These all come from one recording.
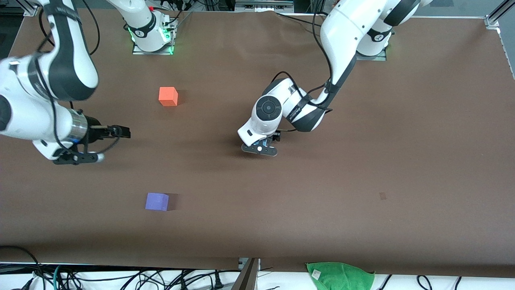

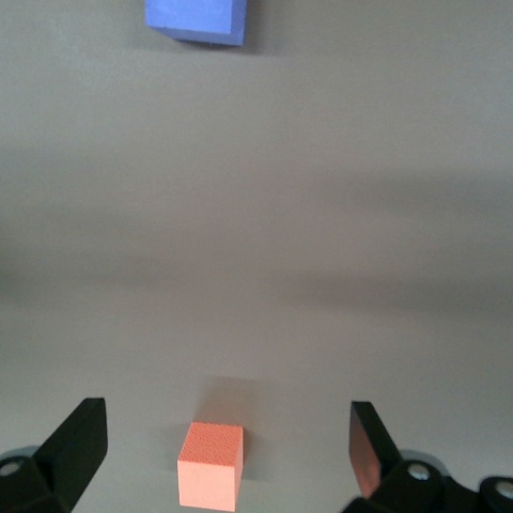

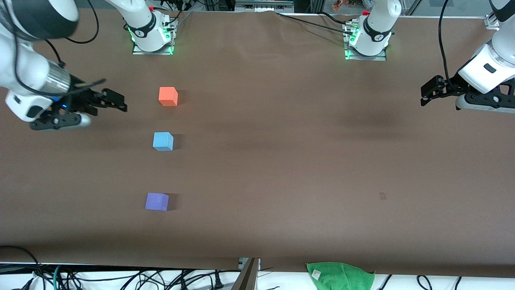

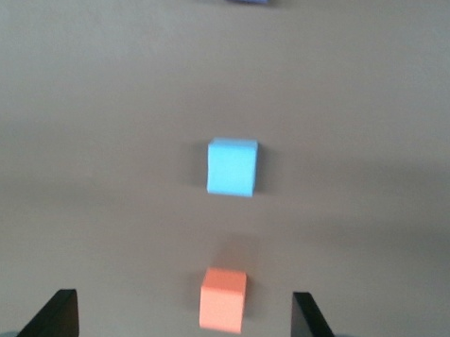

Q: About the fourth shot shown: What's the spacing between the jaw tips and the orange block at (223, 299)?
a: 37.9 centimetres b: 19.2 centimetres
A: a
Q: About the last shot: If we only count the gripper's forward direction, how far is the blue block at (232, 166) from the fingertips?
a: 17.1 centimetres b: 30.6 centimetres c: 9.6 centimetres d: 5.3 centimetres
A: b
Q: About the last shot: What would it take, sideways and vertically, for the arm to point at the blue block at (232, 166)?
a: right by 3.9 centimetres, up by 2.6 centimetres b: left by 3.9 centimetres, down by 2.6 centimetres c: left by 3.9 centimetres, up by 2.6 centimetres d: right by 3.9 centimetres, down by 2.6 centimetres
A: a
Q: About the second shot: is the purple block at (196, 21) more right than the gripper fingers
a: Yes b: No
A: b
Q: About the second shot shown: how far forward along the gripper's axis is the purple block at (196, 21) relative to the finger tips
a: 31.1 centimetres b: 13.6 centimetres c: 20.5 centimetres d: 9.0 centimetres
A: b
